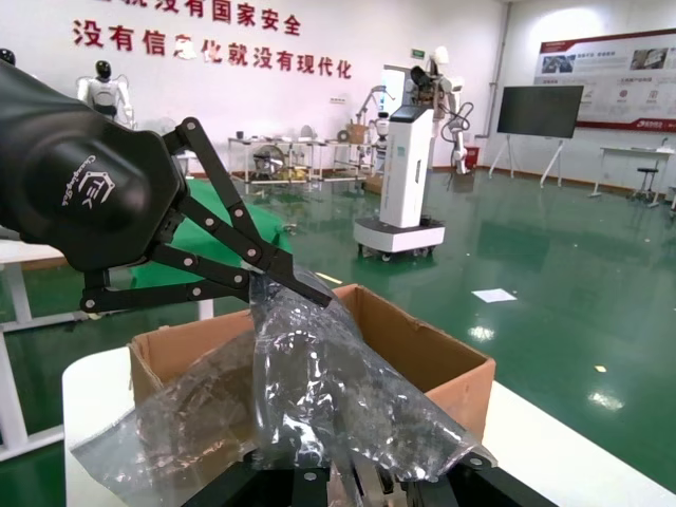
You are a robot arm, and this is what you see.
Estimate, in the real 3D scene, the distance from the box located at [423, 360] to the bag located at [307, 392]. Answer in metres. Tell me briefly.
Just about 0.41 m.
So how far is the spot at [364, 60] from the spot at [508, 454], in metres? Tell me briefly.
Somewhere around 6.57 m.
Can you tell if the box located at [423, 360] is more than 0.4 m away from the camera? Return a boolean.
true
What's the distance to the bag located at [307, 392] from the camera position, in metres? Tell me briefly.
Roughly 0.14 m.
